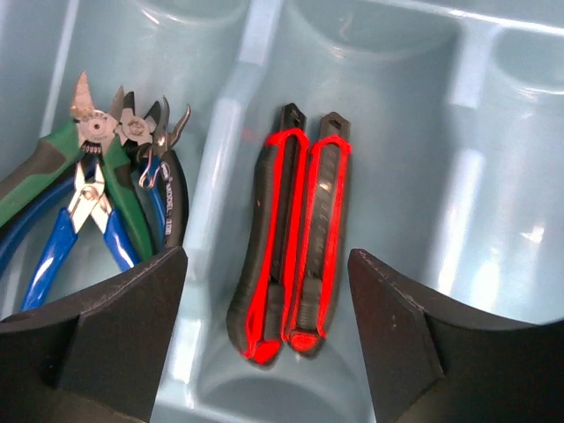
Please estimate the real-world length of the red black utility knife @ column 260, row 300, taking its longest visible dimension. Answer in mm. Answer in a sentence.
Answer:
It's 155 millimeters long.
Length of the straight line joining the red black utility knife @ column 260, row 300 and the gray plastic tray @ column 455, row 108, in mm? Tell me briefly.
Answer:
Roughly 149 millimeters.
